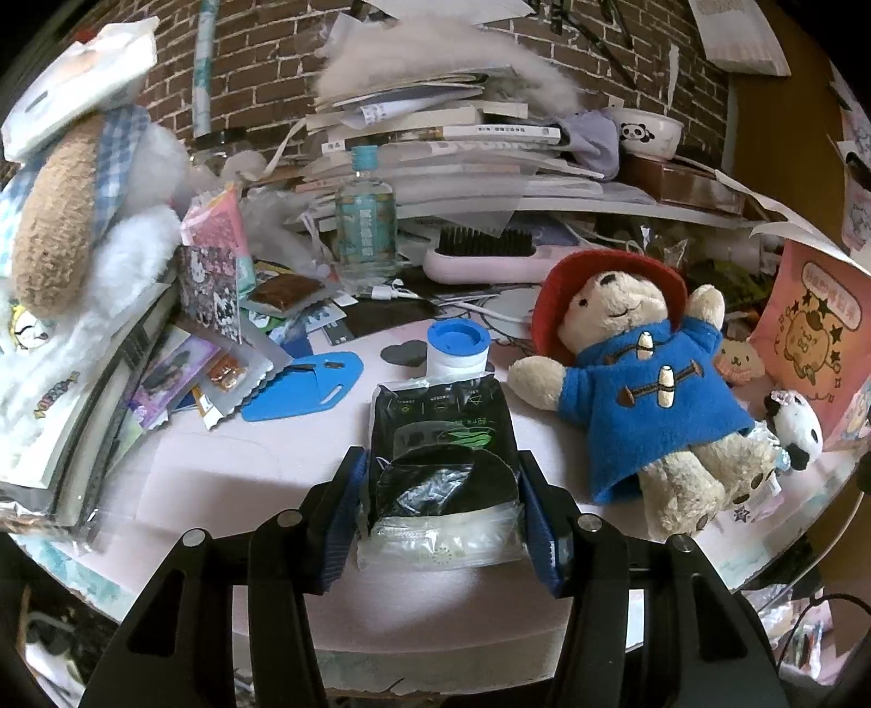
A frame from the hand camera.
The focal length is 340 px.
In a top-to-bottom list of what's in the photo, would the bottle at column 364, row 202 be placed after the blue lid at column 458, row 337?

no

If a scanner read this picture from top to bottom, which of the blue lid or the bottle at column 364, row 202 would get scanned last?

the blue lid

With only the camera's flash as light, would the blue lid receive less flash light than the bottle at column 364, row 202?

no

